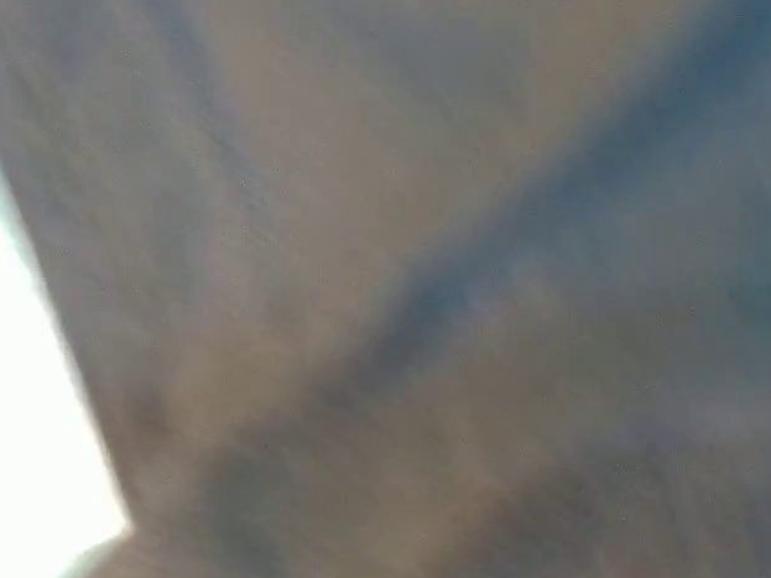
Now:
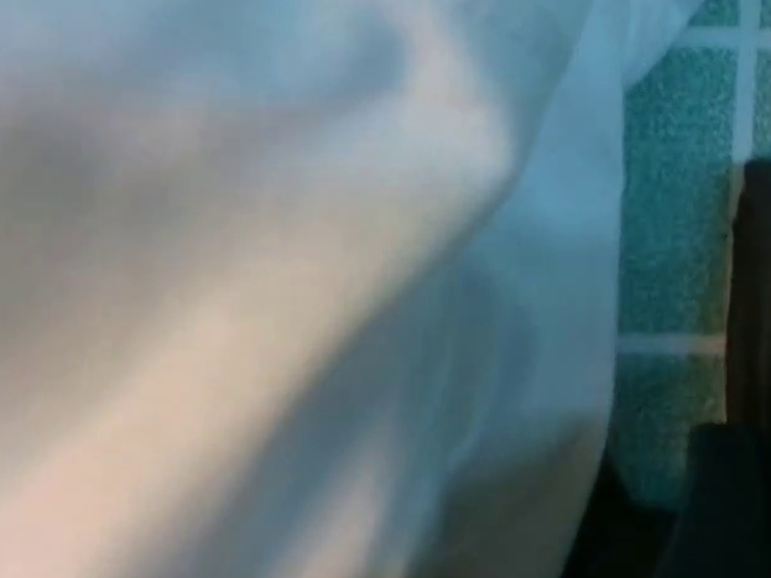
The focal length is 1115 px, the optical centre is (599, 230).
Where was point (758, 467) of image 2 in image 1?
on the gripper
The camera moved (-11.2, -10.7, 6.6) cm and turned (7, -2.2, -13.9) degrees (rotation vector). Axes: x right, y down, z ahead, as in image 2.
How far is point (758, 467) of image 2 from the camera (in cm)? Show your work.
In image 1: it moves with the camera, so can't triangulate
Depth ≈ 10.4 cm
